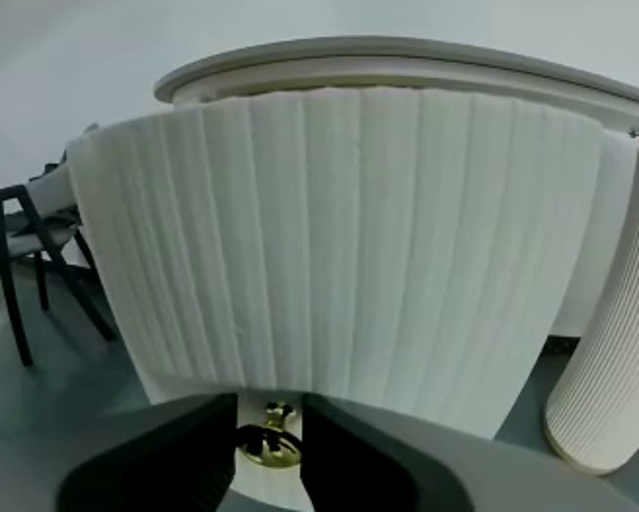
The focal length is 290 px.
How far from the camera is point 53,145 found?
0.998 m

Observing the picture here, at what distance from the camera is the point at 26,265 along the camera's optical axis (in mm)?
1353

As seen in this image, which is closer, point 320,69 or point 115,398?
point 320,69

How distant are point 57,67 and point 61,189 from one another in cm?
74.3

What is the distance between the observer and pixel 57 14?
28.77 inches

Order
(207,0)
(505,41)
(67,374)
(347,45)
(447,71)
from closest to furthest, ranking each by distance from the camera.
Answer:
(347,45), (447,71), (505,41), (207,0), (67,374)

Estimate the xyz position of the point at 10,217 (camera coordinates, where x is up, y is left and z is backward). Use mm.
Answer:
(150, 1164, -745)

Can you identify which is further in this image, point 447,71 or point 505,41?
point 505,41

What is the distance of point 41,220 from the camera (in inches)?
25.40

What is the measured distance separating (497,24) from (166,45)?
972mm

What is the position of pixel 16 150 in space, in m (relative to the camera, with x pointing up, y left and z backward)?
(0.608, 1.681, -1.071)

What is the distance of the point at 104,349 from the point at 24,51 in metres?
1.536

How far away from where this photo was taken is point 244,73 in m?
0.222

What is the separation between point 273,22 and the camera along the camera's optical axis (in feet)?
2.239

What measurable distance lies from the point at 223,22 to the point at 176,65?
210 mm

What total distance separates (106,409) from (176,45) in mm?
1174

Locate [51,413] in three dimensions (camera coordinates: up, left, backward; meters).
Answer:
(-0.508, 0.812, -0.618)

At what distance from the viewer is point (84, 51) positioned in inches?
31.17

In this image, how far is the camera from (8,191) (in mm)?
554

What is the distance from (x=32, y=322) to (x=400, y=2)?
1.833 metres

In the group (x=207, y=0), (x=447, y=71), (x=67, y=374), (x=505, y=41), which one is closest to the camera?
(x=447, y=71)

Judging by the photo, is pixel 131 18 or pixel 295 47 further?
pixel 131 18

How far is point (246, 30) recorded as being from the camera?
2.305 feet
